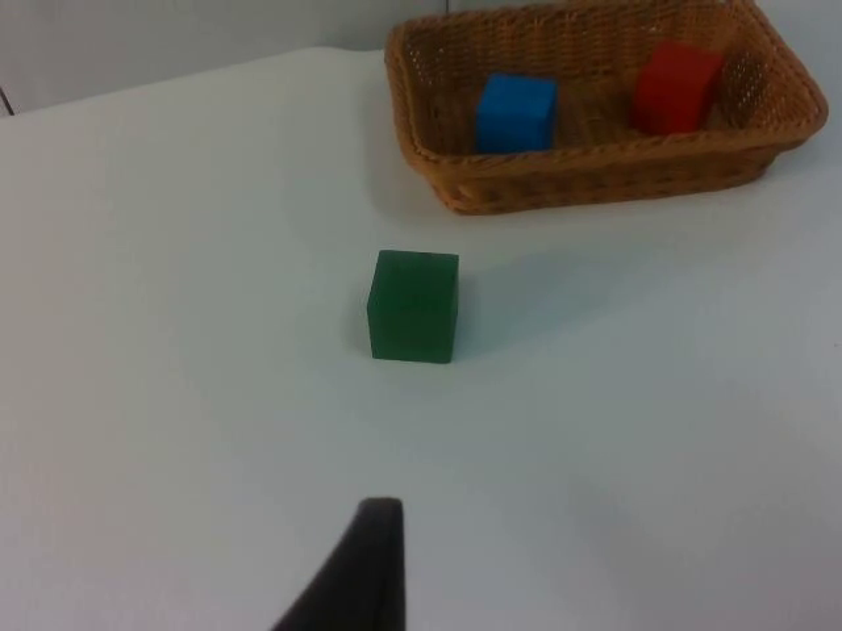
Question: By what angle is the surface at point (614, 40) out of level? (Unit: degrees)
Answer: 73

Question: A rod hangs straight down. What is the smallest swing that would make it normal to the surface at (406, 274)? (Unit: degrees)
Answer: 0

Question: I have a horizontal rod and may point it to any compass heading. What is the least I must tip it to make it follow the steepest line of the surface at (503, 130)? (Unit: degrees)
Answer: 87

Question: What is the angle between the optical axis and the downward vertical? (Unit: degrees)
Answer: 41

